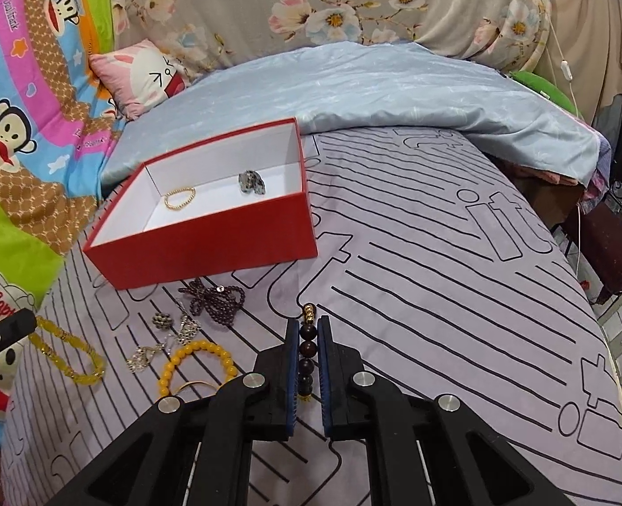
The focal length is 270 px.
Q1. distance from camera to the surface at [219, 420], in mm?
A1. 55 mm

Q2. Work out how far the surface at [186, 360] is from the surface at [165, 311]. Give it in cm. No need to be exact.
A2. 6 cm

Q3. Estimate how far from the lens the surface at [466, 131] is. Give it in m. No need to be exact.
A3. 0.40 m

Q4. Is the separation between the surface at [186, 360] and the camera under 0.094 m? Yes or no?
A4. no

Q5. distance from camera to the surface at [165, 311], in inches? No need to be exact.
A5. 9 in

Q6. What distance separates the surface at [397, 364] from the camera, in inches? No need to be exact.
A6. 6 in

